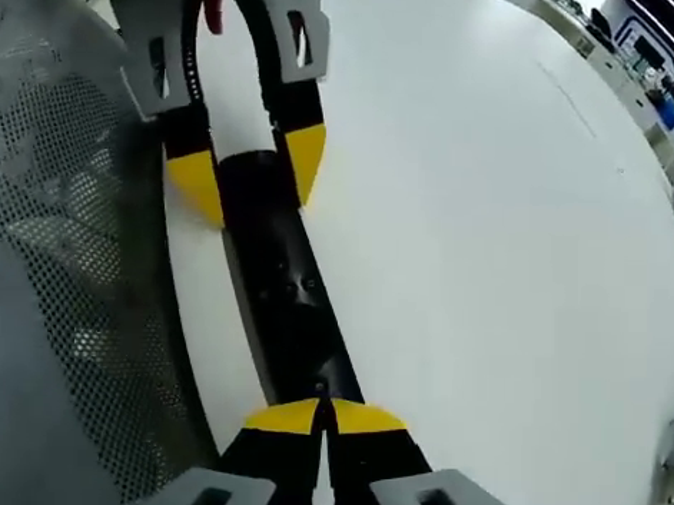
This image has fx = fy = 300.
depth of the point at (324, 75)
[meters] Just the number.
0.128
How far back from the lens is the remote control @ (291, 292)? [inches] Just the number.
5.7
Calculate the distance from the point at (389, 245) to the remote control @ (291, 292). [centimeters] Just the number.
6.7
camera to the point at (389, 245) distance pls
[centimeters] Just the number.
17.8
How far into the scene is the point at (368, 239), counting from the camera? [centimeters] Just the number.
17.7
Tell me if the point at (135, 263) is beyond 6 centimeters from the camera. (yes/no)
Yes
